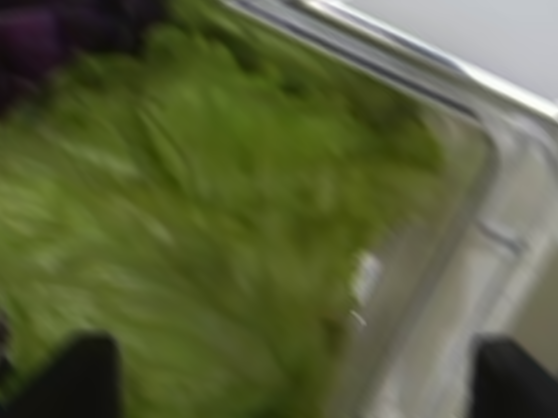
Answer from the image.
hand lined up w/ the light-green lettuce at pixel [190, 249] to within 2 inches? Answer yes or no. yes
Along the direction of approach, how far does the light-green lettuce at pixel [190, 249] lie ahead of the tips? ~2.0 inches
